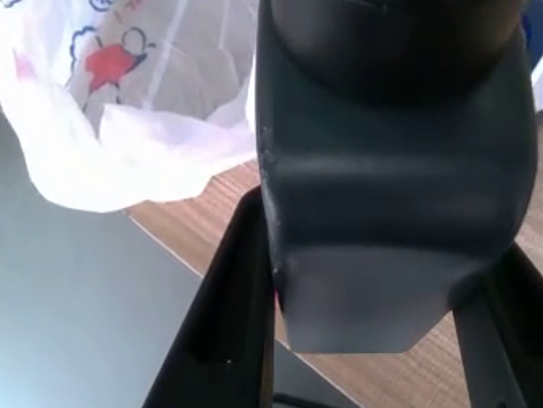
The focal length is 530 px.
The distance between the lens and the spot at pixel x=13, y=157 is 1.45 m.
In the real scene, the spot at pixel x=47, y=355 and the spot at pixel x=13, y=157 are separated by 0.54 m, point to point.
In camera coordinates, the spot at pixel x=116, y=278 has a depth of 1.20 m.
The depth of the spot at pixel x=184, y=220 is 0.38 m.
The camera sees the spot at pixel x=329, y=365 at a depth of 0.30 m.
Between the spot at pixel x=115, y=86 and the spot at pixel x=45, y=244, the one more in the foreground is the spot at pixel x=115, y=86.
